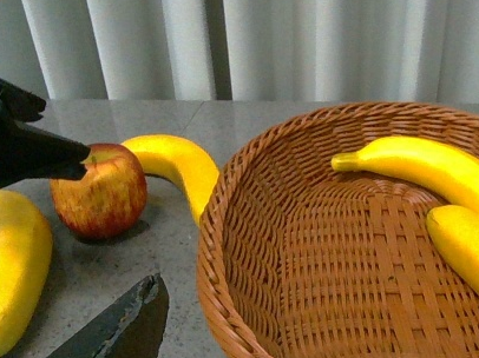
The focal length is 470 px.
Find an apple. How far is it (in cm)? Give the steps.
Location: (100, 205)
Edge pixels: (66, 225), (138, 161)
Span in the image = √((138 − 66)² + (225 − 161)²) = 96 px
True span ≈ 7.2 cm
Depth = focal length × true span ÷ span in the image = 470 × 7.2 ÷ 96 = 35.2 cm
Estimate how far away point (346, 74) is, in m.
0.640
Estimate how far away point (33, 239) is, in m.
0.324
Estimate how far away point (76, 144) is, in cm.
31.3
